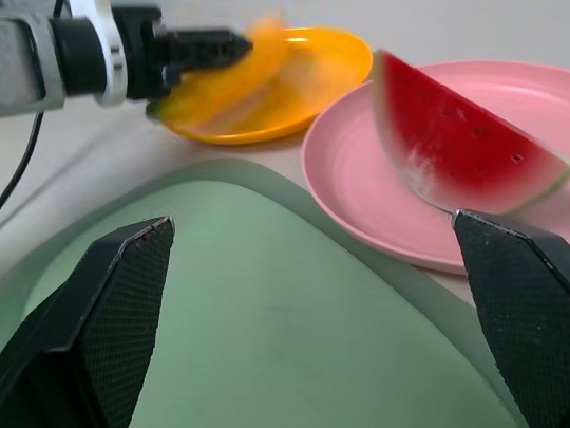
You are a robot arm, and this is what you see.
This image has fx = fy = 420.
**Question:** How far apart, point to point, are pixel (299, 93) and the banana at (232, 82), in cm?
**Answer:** approximately 7.2cm

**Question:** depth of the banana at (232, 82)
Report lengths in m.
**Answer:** approximately 0.327m

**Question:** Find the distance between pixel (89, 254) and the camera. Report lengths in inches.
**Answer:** approximately 2.9in

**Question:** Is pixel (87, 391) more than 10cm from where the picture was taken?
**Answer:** no

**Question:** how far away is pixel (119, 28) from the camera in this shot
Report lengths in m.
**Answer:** approximately 0.259m

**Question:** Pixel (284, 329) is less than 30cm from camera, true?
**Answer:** yes

